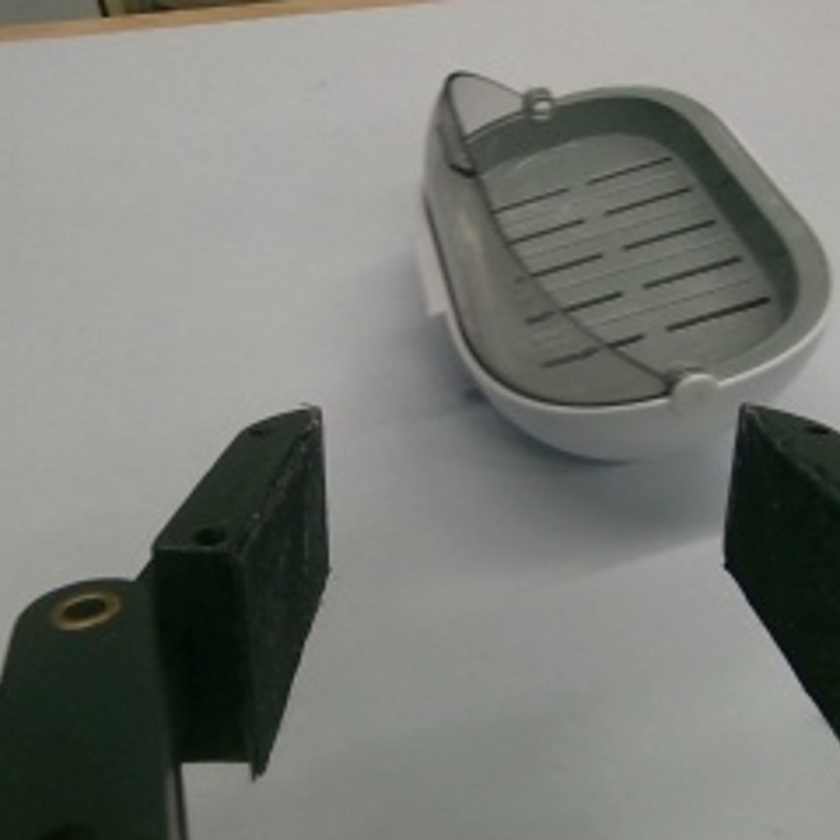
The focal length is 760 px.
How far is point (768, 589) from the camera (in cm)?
9.3
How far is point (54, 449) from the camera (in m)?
0.199
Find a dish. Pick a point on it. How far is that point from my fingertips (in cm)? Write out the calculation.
Where the fingertips would meet: at (513, 470), depth ≈ 11.4 cm
Dish: at (624, 278), depth ≈ 19.7 cm
Forward = object depth - fingertip depth = 19.7 - 11.4 = 8.3 cm
Right of the fingertips ≈ 3.6 cm
Down from the fingertips ≈ -4.4 cm
Straight-line distance = √(forward² + right² + down²) = √(8.3² + 3.6² + (-4.4)²) = 10.1 cm
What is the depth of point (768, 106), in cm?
33.5
